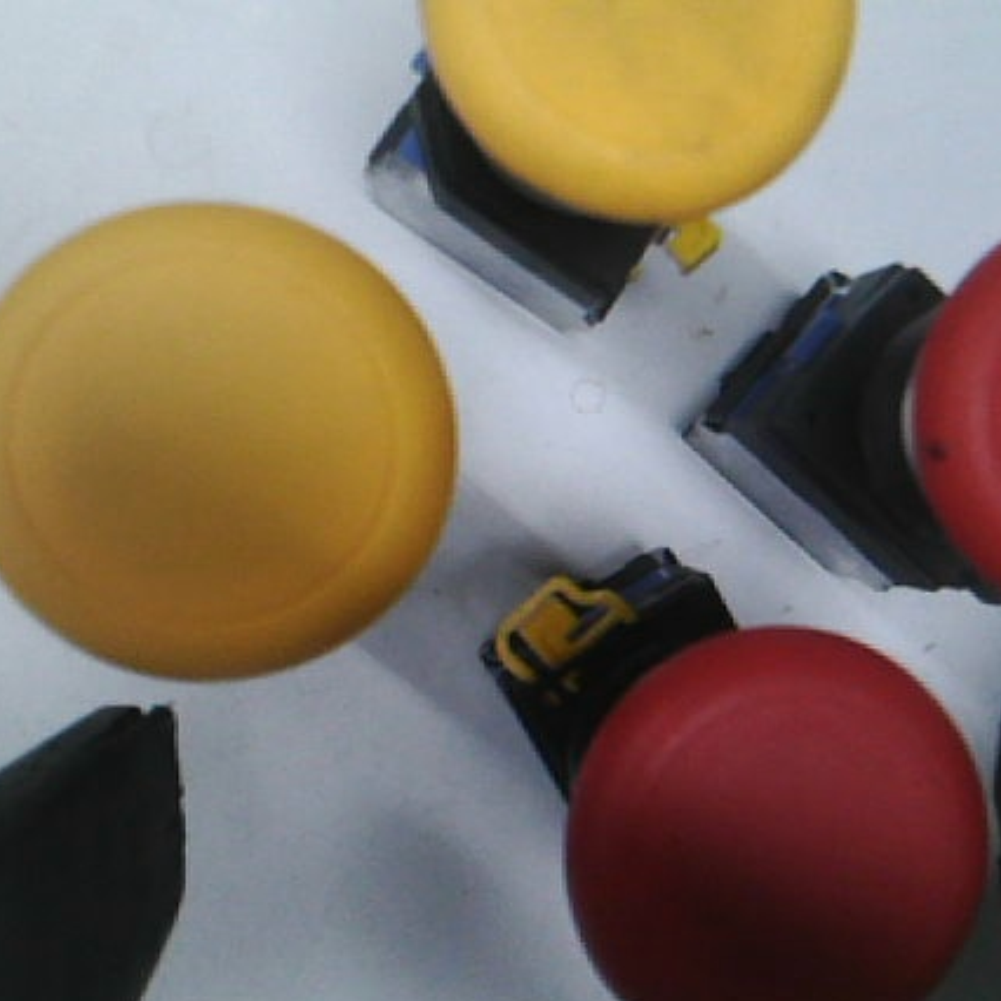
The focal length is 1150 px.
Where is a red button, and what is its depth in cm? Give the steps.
Pixel: (778, 840)
Edge pixels: (567, 845), (985, 845)
Apparent span = 985 − 567 = 418 px
Physical span ≈ 3.8 cm
Distance = focal length × physical span ÷ apparent span = 1150 × 3.8 ÷ 418 = 10.5 cm
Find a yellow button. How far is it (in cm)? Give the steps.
Pixel: (207, 424)
Edge pixels: (206, 205), (206, 675)
Apparent span = 675 − 205 = 470 px
Physical span ≈ 3.7 cm
Distance = focal length × physical span ÷ apparent span = 1150 × 3.7 ÷ 470 = 9.1 cm
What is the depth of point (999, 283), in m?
0.105
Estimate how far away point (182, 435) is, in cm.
9.0
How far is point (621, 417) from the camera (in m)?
0.174
